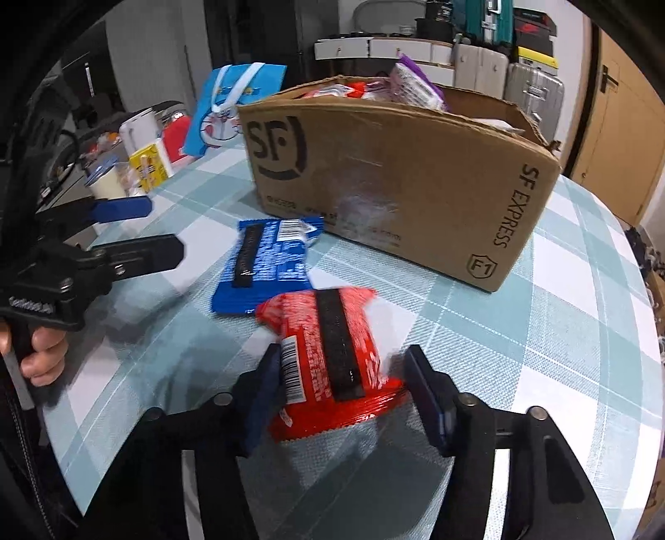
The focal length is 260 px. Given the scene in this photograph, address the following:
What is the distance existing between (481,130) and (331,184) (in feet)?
0.314

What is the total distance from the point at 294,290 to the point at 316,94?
0.448 ft

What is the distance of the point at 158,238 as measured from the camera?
0.332ft

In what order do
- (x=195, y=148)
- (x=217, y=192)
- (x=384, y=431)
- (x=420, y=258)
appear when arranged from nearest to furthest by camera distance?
(x=384, y=431) < (x=420, y=258) < (x=217, y=192) < (x=195, y=148)

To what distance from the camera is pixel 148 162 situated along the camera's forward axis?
14.29 inches

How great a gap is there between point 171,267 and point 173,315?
0.202ft

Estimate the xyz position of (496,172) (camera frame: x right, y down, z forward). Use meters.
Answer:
(0.070, -0.053, 0.093)

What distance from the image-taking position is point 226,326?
0.147 m

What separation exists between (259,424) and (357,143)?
13.6cm

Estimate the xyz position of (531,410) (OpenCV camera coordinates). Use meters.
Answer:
(0.064, 0.042, 0.062)

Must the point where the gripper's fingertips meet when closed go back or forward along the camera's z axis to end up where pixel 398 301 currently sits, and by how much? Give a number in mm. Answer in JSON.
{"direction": "forward", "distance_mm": 25}

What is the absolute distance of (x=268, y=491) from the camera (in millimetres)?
89

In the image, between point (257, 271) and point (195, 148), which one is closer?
point (257, 271)

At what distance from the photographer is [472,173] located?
101 mm

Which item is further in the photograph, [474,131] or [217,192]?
[217,192]

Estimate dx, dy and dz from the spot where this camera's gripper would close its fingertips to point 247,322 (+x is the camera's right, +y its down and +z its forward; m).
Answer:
(-0.061, -0.015, 0.020)

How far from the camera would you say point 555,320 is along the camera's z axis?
0.445ft

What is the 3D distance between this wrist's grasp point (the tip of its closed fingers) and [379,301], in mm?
43

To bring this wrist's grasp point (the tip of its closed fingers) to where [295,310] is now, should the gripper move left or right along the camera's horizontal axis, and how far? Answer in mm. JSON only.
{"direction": "left", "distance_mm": 26}

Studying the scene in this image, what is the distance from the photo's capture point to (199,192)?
0.265m

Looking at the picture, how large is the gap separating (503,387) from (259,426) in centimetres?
12.5

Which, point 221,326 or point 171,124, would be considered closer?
point 221,326

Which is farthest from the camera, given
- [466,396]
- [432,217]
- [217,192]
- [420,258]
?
[217,192]

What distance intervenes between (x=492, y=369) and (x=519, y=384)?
0.068ft

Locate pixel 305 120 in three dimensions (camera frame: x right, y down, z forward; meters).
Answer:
(-0.023, -0.096, 0.122)

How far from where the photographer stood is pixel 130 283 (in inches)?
6.94

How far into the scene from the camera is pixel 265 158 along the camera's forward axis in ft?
0.526
